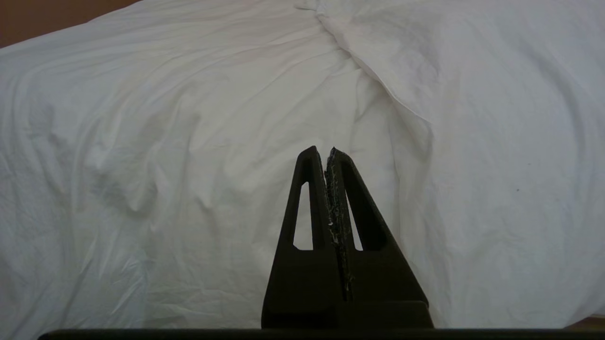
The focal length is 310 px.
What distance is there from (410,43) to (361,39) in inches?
2.95

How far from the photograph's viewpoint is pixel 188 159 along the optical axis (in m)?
0.335

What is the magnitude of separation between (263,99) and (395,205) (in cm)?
19.4

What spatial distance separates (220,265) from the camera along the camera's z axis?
0.323 metres

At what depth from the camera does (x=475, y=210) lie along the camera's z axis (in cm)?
27.3

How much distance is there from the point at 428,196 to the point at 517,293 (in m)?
0.118

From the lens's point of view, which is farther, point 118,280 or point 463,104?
point 118,280

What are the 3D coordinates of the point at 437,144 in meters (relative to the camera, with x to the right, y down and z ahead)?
(0.127, -0.024, 0.286)

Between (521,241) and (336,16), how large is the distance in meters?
0.589

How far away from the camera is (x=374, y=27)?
1.694 feet

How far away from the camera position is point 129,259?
402mm

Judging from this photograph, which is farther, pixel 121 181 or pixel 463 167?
pixel 121 181

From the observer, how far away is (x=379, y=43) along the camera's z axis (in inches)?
16.31

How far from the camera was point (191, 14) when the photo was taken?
0.778 m

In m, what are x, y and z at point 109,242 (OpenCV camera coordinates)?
(-0.253, 0.094, 0.391)

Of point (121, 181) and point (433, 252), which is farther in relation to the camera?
point (121, 181)

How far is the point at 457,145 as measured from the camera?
285 mm

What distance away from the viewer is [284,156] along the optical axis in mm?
325

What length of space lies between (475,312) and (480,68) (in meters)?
0.244

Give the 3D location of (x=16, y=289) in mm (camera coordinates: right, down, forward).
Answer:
(-380, 158, 398)

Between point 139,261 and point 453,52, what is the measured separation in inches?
18.35
